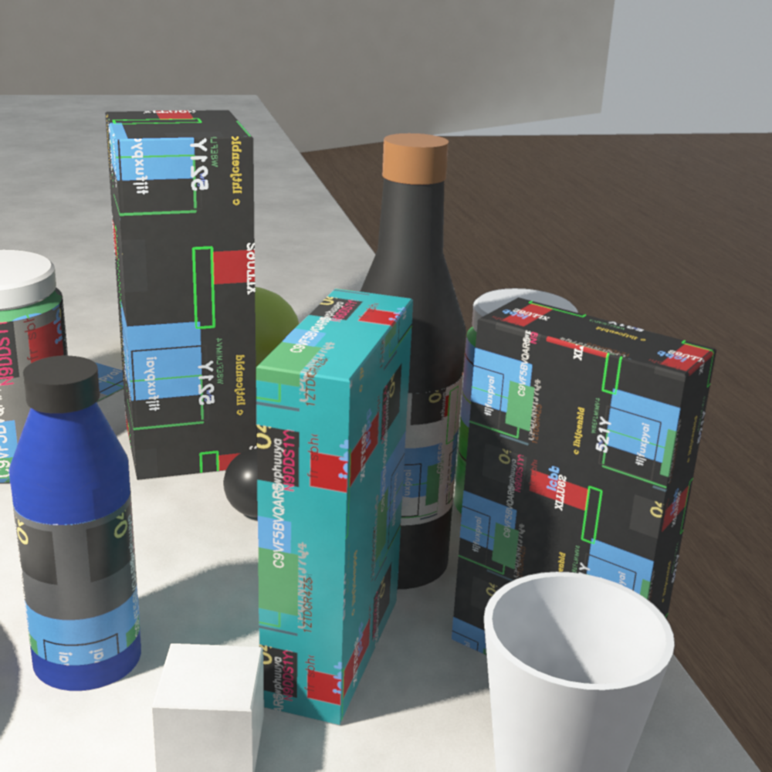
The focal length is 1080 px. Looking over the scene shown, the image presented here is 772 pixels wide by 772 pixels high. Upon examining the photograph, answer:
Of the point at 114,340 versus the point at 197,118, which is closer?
the point at 197,118

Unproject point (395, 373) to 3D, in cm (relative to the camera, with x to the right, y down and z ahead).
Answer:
(0.4, -0.6, 47.8)

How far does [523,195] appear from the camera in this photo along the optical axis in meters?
4.272

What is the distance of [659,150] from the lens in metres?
5.142

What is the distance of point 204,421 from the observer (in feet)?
2.161

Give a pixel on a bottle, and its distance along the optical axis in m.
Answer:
(74, 531), 0.454 m

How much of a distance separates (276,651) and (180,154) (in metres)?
0.277

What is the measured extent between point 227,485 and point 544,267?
9.643 ft

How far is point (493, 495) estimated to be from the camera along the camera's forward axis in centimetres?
48.8

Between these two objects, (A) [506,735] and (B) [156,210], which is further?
(B) [156,210]

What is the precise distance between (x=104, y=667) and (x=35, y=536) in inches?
2.92

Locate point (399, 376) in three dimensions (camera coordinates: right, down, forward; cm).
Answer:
(0.6, -0.4, 48.6)

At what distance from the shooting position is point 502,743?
0.431m

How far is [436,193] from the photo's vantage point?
50.1cm

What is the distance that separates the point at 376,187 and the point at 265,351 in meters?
3.630

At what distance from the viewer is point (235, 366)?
0.649 m

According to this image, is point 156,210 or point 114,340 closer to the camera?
point 156,210

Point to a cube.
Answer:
(208,709)

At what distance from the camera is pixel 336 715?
47.4 cm
